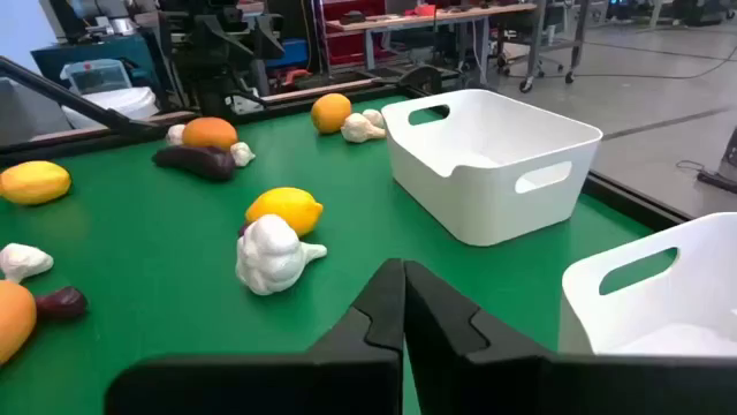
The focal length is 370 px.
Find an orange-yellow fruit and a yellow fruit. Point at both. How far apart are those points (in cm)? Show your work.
Orange-yellow fruit: at (331, 107), depth ≈ 57.4 cm
Yellow fruit: at (288, 202), depth ≈ 33.2 cm
Difference across the image ≈ 15.0 cm
Depth difference = 57.4 − 33.2 = 24.2 cm
Straight-line distance = √(difference across the image² + depth difference²) = √(15.0² + 24.2²) = 28.5 cm
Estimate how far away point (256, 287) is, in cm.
27.6
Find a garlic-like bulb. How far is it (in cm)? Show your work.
Pixel: (274, 257)
Opposite edges: (247, 228), (298, 278)
Apparent size = √((298 − 247)² + (278 − 228)²) = 71 px
Real size ≈ 5.5 cm
Depth = focal length × real size / apparent size = 370 × 5.5 / 71 = 28.7 cm
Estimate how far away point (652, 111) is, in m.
2.676
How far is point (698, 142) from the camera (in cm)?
221.5
